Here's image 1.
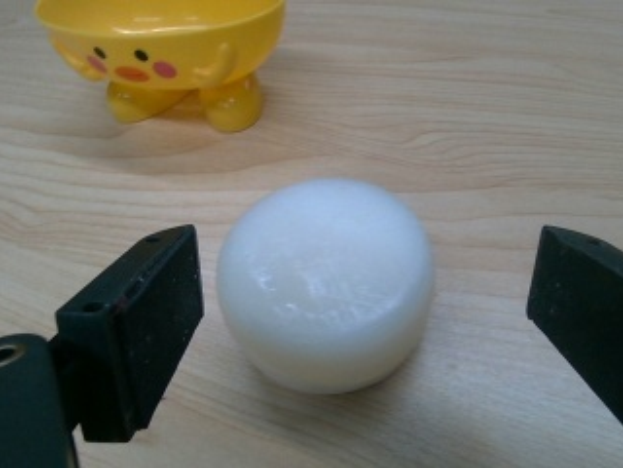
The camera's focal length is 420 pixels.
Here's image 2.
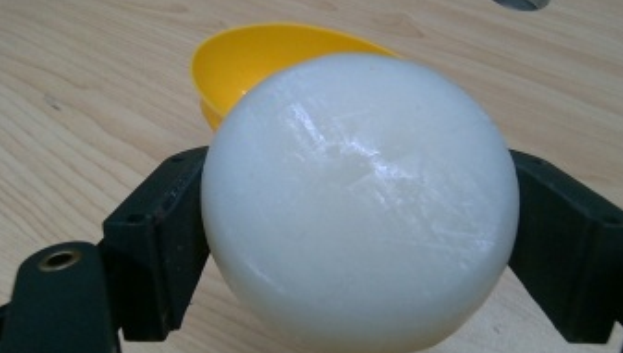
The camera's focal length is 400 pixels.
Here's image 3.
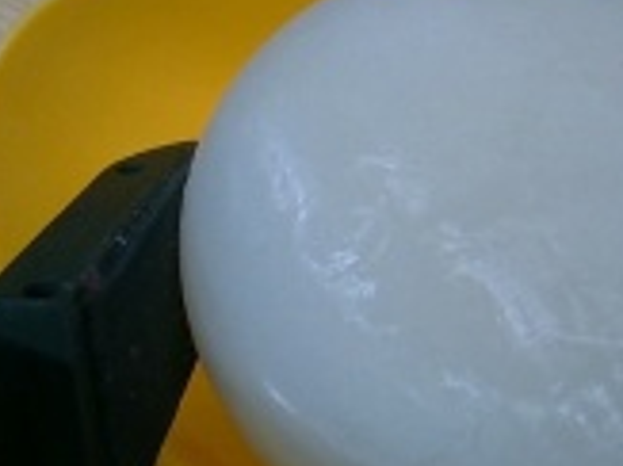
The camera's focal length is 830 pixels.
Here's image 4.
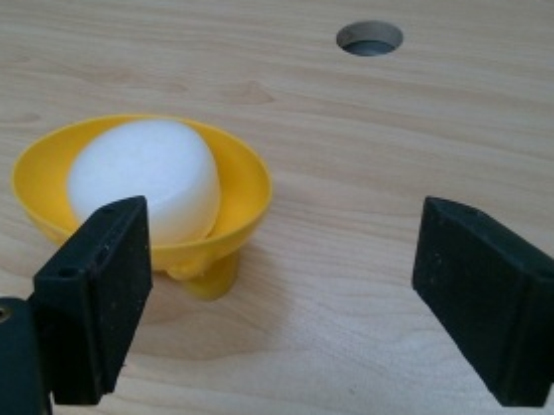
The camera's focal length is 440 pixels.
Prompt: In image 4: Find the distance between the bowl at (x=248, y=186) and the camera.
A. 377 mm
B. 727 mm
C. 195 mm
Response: C. 195 mm

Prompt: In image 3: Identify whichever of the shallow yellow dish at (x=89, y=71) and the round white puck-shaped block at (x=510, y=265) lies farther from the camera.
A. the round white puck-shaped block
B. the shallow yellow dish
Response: B. the shallow yellow dish

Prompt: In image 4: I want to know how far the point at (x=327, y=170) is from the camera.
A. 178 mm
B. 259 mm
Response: B. 259 mm

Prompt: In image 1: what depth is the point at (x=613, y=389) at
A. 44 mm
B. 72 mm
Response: B. 72 mm

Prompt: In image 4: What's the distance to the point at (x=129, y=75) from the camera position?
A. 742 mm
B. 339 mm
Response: B. 339 mm

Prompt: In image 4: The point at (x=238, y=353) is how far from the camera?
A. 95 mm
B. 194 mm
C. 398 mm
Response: B. 194 mm

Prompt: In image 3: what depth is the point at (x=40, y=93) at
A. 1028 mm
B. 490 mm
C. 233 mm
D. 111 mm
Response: D. 111 mm

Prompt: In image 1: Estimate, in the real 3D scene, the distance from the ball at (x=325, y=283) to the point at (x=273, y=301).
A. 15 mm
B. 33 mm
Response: A. 15 mm

